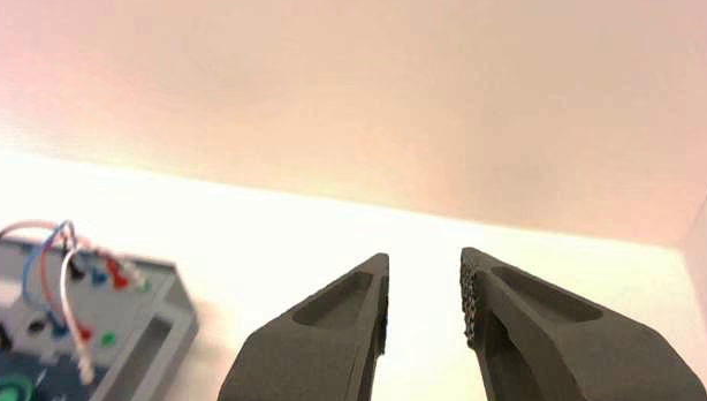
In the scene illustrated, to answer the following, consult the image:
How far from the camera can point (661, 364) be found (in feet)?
0.23

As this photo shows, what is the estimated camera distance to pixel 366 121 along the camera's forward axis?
584mm

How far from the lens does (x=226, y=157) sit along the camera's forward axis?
680mm

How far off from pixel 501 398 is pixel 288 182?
1.935 ft

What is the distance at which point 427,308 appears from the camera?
1.811 feet

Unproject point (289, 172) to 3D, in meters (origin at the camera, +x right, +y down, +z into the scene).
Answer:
(-0.084, -0.039, 0.668)

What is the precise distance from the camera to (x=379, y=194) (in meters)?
0.66

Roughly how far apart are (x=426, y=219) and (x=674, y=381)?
58.2cm

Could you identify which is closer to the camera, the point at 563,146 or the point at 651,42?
the point at 651,42

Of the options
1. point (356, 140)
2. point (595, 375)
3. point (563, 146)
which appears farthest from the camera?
point (356, 140)

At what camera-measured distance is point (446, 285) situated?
1.877 ft

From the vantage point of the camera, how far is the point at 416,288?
571 millimetres

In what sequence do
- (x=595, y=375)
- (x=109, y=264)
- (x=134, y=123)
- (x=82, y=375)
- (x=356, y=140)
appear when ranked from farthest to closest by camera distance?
(x=134, y=123) → (x=356, y=140) → (x=109, y=264) → (x=82, y=375) → (x=595, y=375)

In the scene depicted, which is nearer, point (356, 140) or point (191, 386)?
point (191, 386)

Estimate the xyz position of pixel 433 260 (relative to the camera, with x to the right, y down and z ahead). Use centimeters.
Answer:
(9.9, 7.4, 59.7)

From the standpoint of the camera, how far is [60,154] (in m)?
0.76

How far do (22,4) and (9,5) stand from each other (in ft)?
0.06

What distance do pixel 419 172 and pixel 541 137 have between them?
15.4 cm

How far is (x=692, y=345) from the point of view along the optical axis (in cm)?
49.6

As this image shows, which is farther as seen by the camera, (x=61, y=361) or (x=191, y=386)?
(x=191, y=386)

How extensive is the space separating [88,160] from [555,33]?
666 millimetres

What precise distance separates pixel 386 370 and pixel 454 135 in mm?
270

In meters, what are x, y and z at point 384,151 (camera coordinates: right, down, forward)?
(0.039, -0.061, 0.607)
